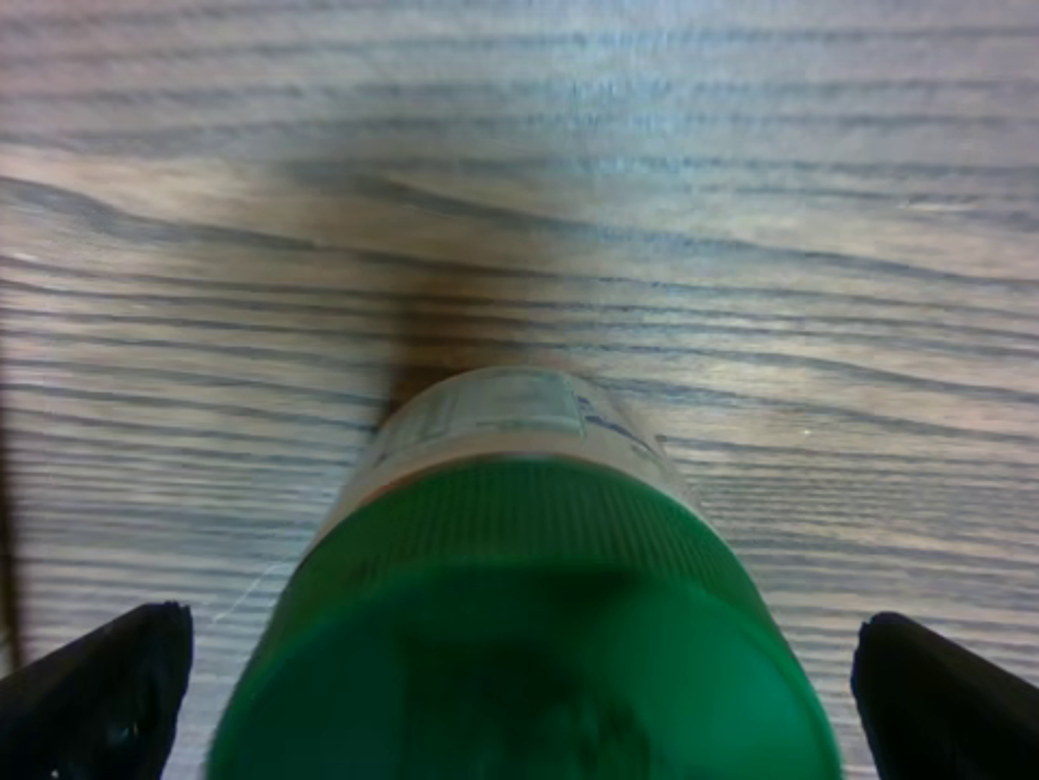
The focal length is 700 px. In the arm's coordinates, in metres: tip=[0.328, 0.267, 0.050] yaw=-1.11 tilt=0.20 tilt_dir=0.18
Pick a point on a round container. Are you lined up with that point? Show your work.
Round container: at (520, 631)
Where the gripper would land: (507, 488)
Gap right in the image: about -0.001 m
Gap up in the image: about 0.018 m (measured parallel to the ground, though from here the point appears below the landing spot)
Image right, in the arm's axes = (cos(yaw), sin(yaw)) = (cos(-1.11), sin(-1.11)) = (0.445, -0.896)
Image up, in the arm's axes = (-sin(yaw), cos(yaw)) = (0.896, 0.445)
Move = gap right * image right + gap up * image up = -0.001 * (0.445, -0.896) + 0.018 * (0.896, 0.445) = (0.016, 0.009) m
Goal = tip + move = (0.328, 0.267) + (0.016, 0.009) = (0.344, 0.276) m
Length of the move = sqrt(0.016^2 + 0.009^2) = 0.018 m
Lined up (within 0.02 m)? 0.018 < 0.02, so yes
